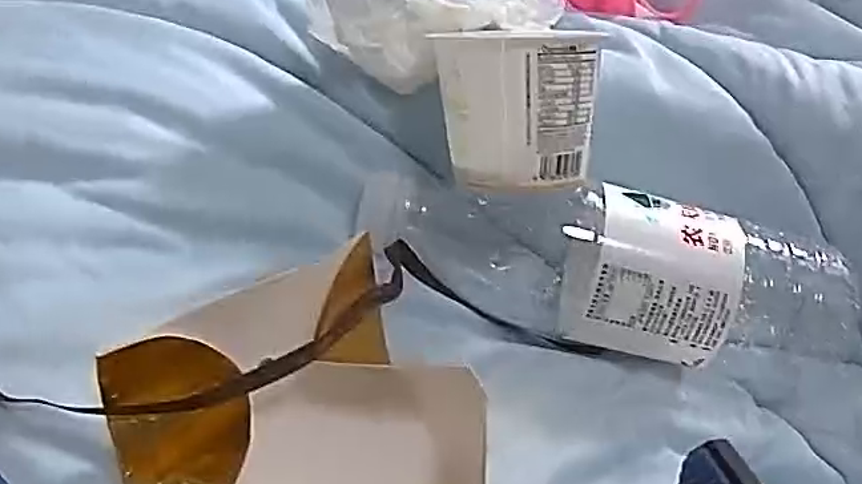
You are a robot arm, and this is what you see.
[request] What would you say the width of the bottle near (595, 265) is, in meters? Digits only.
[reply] 0.059
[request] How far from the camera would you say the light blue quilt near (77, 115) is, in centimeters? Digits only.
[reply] 29.2
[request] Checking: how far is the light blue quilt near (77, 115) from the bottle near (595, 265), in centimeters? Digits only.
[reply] 19.8
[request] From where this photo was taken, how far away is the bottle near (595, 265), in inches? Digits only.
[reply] 11.3
